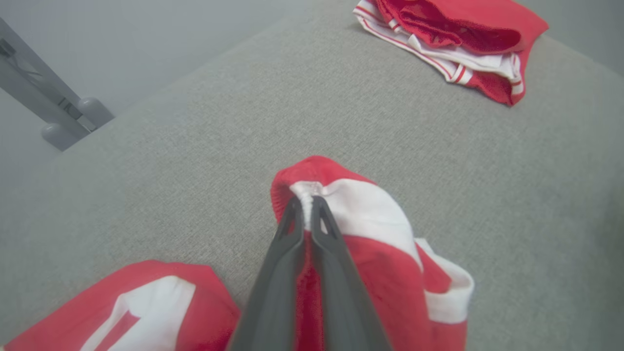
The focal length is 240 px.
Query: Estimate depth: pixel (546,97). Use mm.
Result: 244
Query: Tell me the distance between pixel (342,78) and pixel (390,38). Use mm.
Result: 96
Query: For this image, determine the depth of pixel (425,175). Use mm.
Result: 193
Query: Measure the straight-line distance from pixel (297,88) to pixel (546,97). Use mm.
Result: 267
